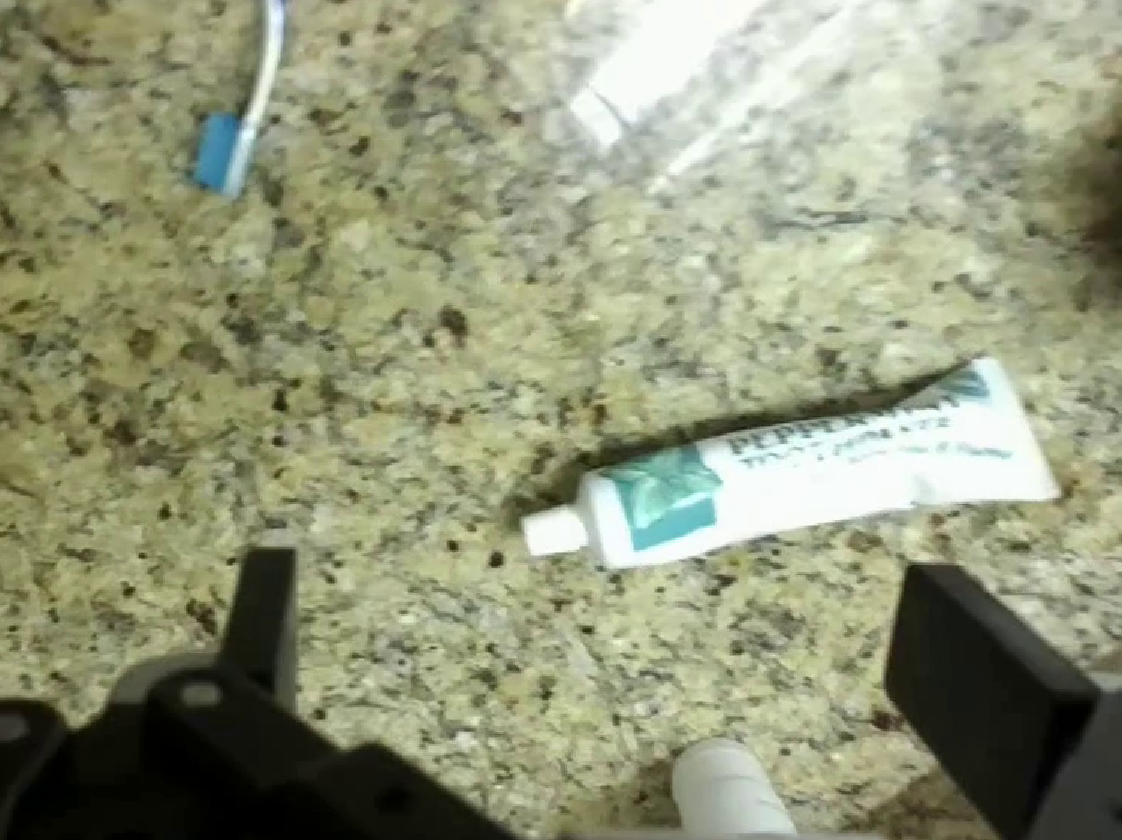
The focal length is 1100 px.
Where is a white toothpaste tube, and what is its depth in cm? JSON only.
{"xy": [931, 452], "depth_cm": 36.2}
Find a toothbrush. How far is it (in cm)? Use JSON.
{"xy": [226, 145], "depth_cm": 34.2}
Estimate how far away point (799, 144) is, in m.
0.35
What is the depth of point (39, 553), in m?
0.41
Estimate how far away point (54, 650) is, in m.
0.43
